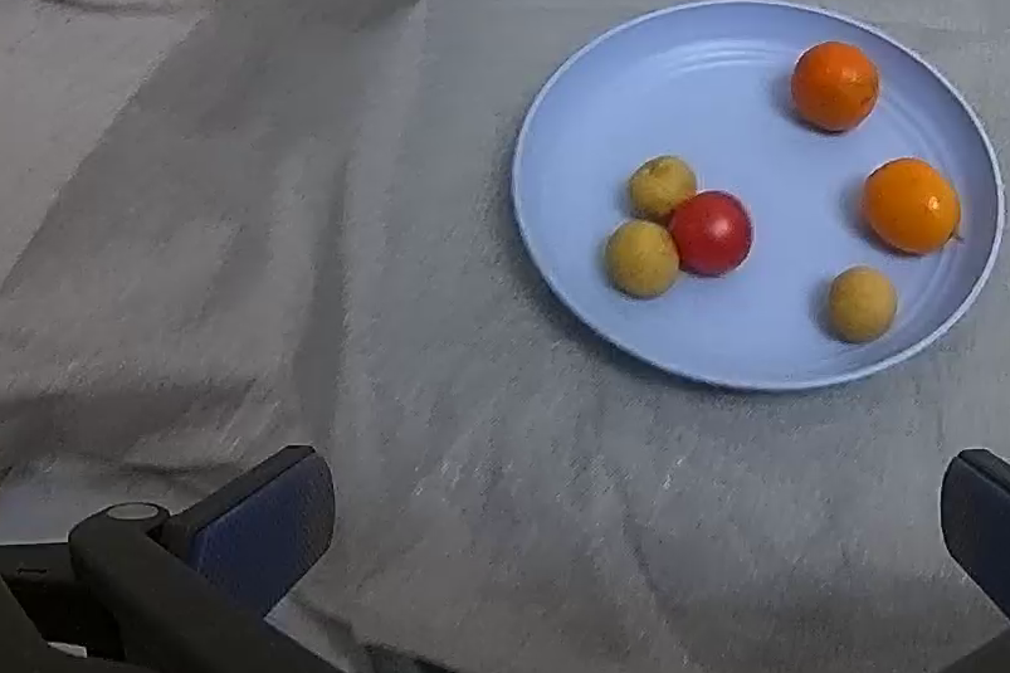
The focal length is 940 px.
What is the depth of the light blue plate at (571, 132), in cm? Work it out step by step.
True size ~ 19.7 cm
Edge pixels: (515, 146), (1000, 247)
Size in pixels = sqrt((1000 - 515)**2 + (247 - 146)**2) = 495 px
Distance from the camera = focal length * true size / size in pixels = 940 * 19.7 / 495 = 37.4 cm
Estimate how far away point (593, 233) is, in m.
0.37
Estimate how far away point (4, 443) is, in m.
0.21
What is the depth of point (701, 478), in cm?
32.2
